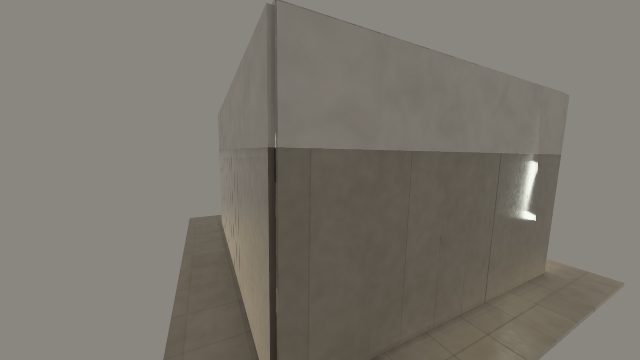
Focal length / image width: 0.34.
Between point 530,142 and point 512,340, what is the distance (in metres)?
2.300

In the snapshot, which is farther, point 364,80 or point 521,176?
point 521,176

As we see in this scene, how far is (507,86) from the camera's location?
2530 millimetres

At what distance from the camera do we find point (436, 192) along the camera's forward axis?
218.6 centimetres

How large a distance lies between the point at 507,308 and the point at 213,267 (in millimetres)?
4019

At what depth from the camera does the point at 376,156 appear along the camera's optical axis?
1.804 m

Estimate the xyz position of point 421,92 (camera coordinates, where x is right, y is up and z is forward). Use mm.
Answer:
(863, 744, 1946)

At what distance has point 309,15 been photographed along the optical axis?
1.432 m

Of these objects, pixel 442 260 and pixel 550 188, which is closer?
pixel 442 260

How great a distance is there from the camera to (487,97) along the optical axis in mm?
2384

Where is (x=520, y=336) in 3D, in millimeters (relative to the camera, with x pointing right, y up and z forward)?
(2038, -1591, 2327)

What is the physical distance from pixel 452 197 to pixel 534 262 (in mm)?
2375

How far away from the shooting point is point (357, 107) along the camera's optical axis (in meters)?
1.671

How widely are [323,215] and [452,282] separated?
1849 mm

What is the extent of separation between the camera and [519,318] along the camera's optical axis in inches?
101.71

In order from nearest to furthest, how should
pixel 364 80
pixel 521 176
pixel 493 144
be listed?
pixel 364 80
pixel 493 144
pixel 521 176

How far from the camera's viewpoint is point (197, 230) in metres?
5.243

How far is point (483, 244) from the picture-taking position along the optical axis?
2681mm

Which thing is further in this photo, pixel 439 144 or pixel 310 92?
pixel 439 144

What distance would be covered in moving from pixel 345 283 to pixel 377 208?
0.646 m

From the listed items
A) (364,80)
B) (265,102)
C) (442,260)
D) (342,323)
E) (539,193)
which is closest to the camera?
(265,102)

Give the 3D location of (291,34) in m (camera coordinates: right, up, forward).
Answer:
(-0.174, 0.887, 1.395)

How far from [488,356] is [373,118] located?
239.2cm
